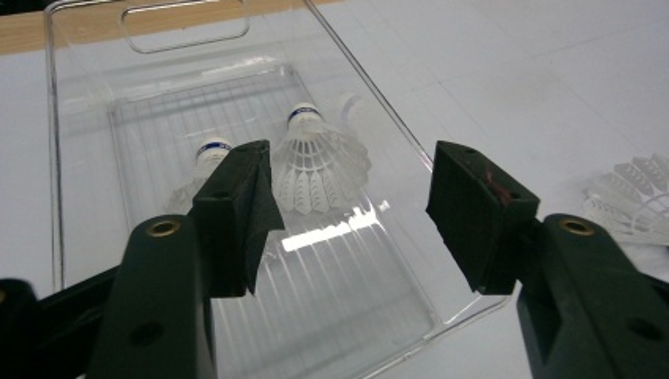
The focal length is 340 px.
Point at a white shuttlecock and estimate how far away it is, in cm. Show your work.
Pixel: (321, 165)
Edge pixels: (282, 143), (351, 198)
Span in pixels = √((351 − 282)² + (198 − 143)²) = 88 px
Actual span ≈ 6.1 cm
Distance from the camera = focal length × actual span / span in pixels = 340 × 6.1 / 88 = 23.6 cm
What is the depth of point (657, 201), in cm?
26.1
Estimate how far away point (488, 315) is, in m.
0.203
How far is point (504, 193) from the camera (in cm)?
8.1
